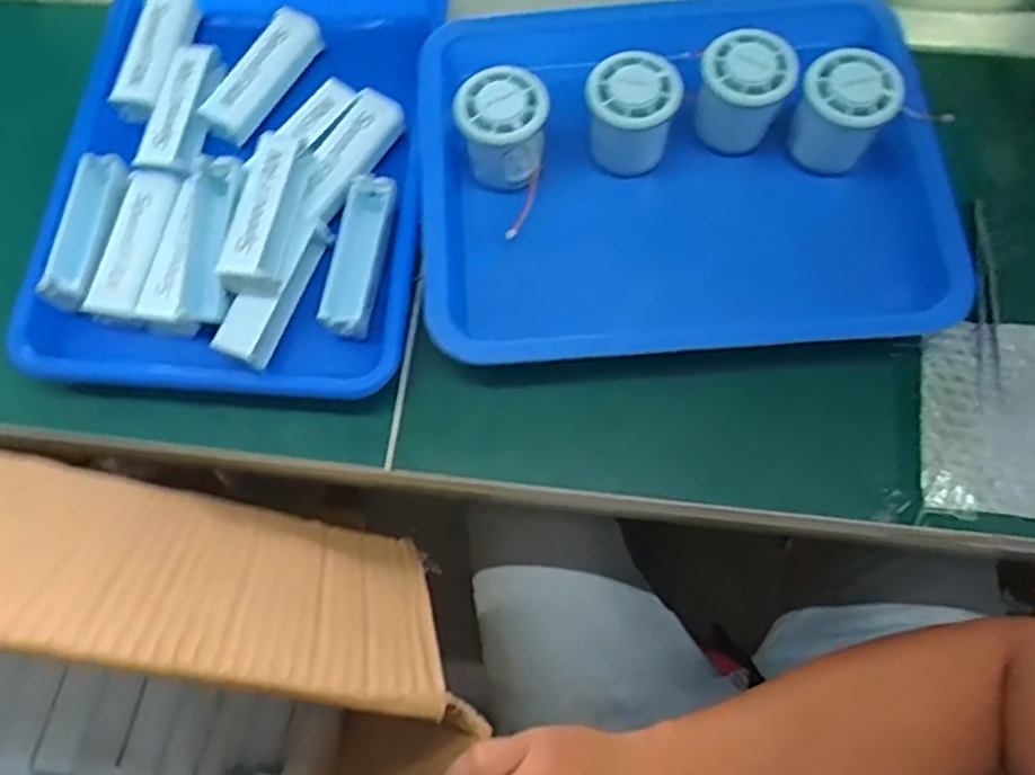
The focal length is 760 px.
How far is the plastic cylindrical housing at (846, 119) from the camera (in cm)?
48.0
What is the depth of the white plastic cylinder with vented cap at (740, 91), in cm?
50.1
